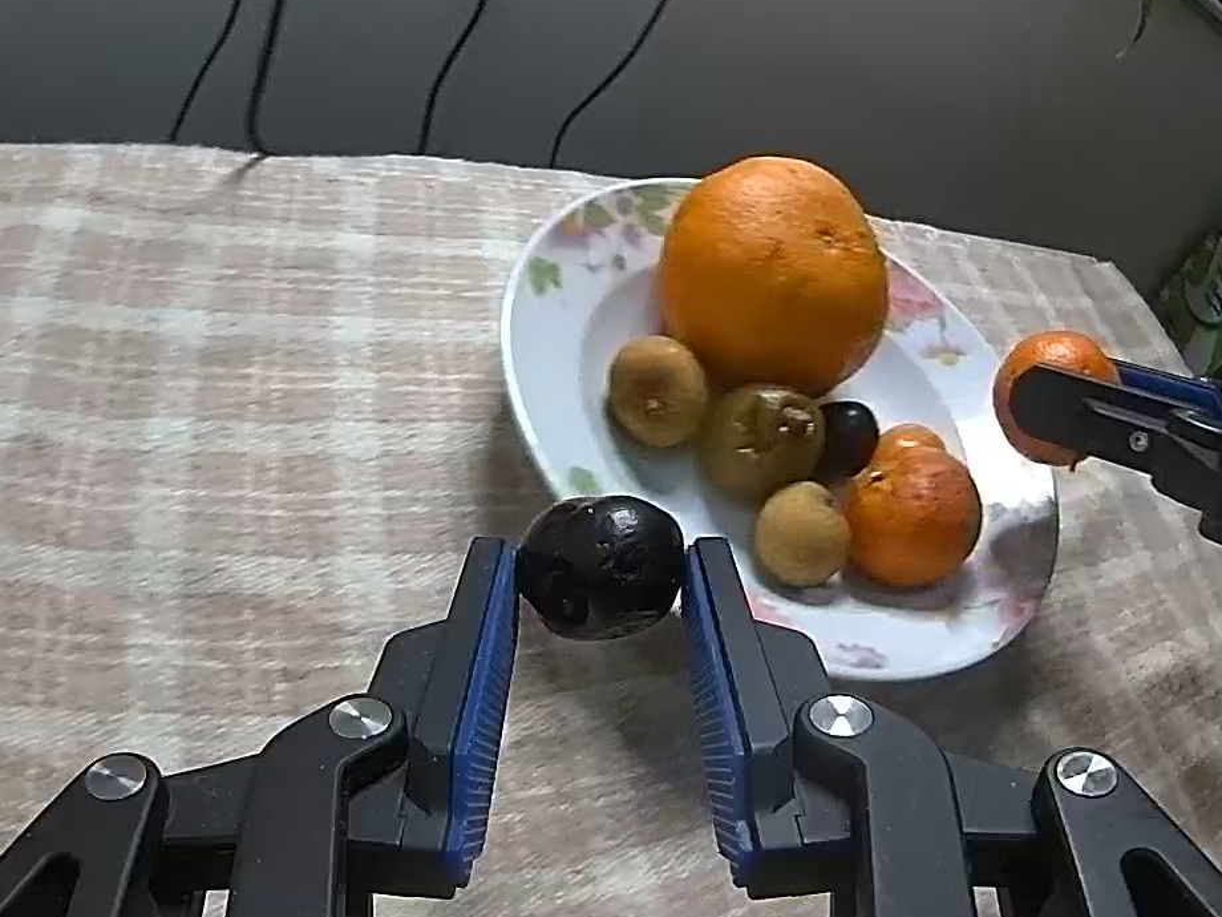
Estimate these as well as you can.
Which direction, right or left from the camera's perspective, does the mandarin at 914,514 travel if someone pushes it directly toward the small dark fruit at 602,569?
Left

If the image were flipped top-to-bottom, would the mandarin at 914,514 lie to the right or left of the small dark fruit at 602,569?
Right

